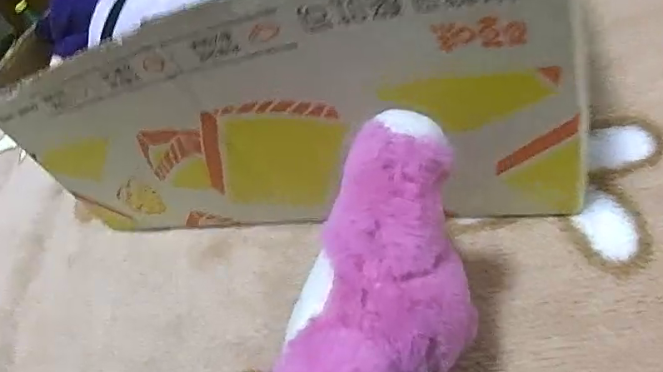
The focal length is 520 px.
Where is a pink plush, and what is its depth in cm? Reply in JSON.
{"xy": [383, 316], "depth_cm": 11.0}
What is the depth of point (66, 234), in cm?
28.5
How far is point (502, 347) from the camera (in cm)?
15.7
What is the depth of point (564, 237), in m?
0.168
